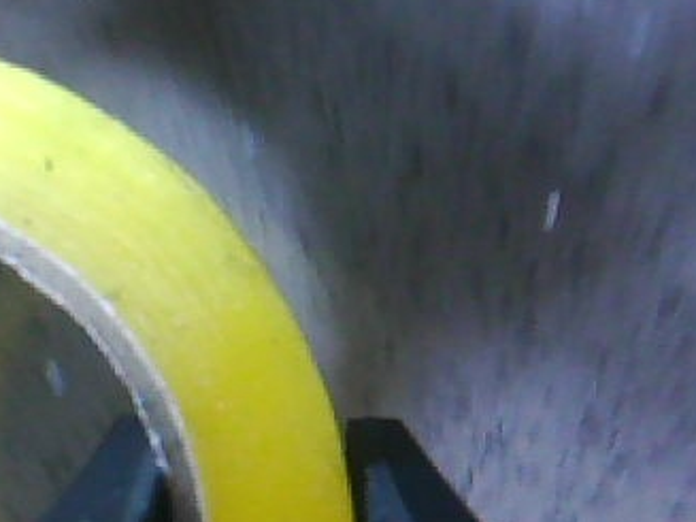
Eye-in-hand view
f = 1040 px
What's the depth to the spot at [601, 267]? 7.0 inches
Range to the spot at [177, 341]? 3.8 inches
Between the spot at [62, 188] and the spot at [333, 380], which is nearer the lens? The spot at [62, 188]
